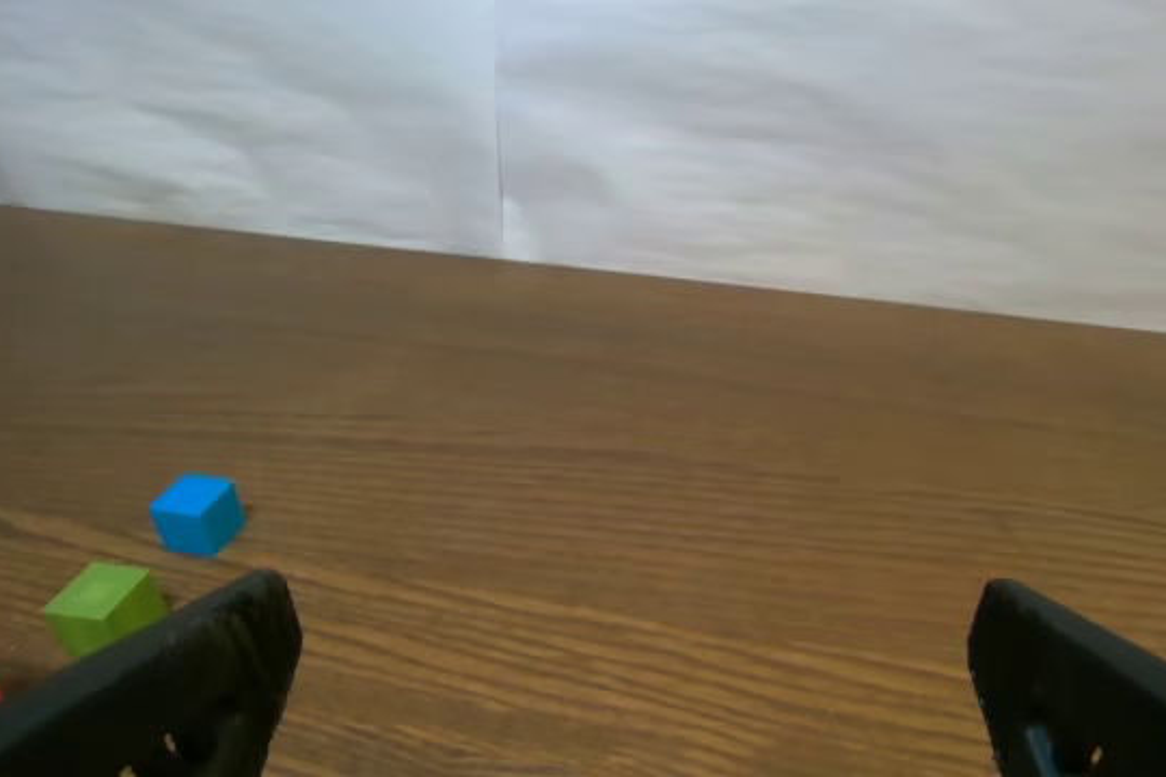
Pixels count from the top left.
width of the blue cube located at (197, 514) less than 0.9 inches? Reply YES or NO. NO
Does the green cube located at (106, 603) need to be pushed right or left to be horizontally centred in the photo? right
